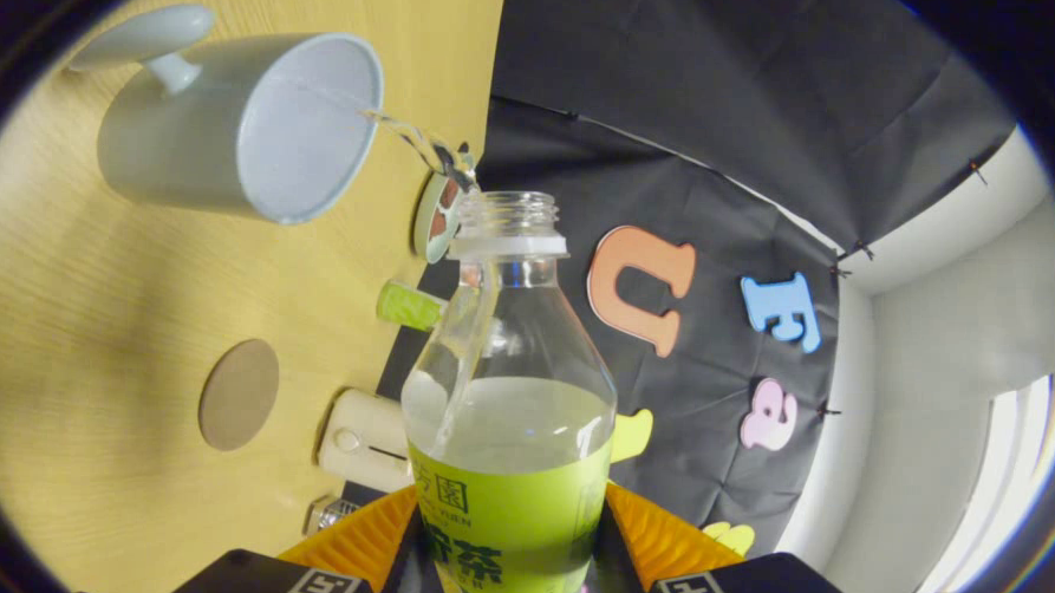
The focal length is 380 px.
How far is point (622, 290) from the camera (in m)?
0.83
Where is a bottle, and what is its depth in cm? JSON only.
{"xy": [508, 393], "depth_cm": 9.1}
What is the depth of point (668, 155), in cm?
87.7
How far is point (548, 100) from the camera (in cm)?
80.9
